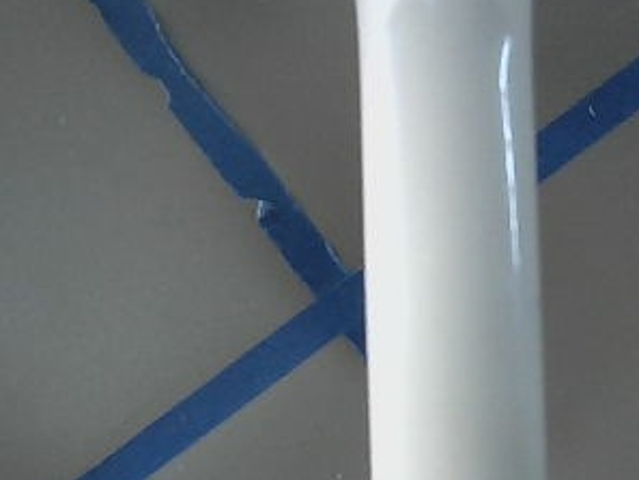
* **the point at (50, 478) z-depth:** 23.2 cm.
* **the point at (536, 349) observed depth:** 13.4 cm.
* **the point at (211, 87) depth value:** 22.1 cm.
* **the point at (414, 57)-the point at (627, 164) closer to camera:** The point at (414, 57).
